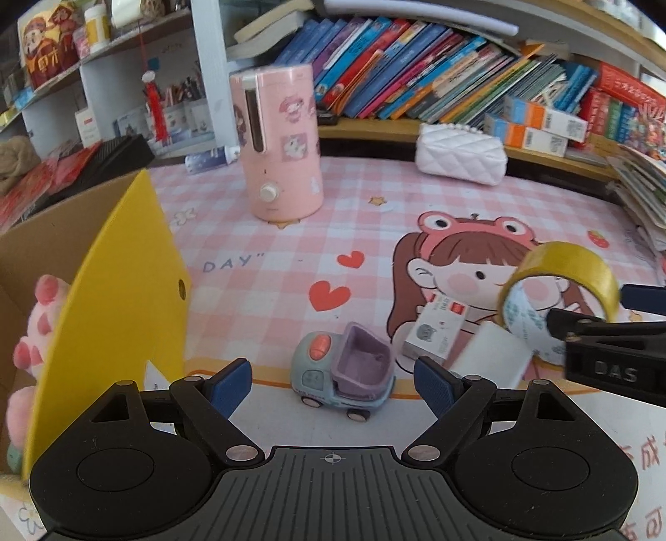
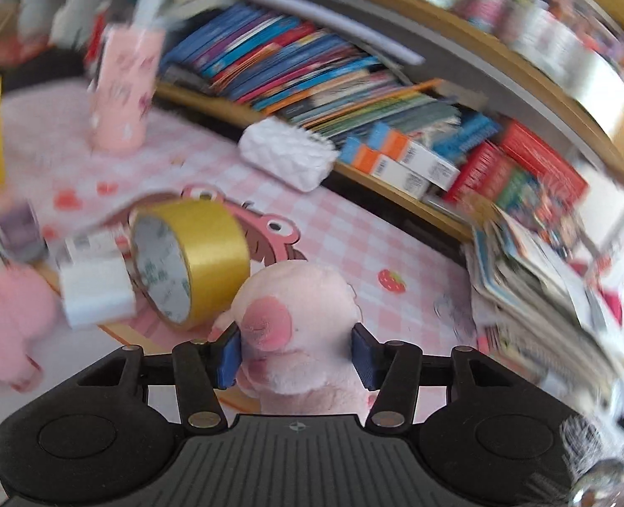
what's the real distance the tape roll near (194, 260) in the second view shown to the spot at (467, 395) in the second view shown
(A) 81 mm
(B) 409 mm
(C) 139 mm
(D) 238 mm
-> C
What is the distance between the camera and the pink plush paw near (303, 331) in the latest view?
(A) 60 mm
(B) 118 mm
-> B
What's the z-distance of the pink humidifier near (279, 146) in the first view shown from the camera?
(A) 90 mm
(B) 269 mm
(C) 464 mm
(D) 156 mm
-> B
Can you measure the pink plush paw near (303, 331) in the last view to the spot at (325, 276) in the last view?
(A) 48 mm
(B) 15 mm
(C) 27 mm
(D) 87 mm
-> C
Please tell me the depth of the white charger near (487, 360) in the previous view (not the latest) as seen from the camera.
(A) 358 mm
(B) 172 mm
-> B
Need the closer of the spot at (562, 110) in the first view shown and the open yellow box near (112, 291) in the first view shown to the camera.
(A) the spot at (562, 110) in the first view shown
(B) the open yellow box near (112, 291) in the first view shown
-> B
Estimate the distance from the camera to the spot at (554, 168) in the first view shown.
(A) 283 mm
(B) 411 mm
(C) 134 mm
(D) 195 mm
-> B
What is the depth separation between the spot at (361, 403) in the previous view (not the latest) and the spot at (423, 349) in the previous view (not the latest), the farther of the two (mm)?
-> 29 mm
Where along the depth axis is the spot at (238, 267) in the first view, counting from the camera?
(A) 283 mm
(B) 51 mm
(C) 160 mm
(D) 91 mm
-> A
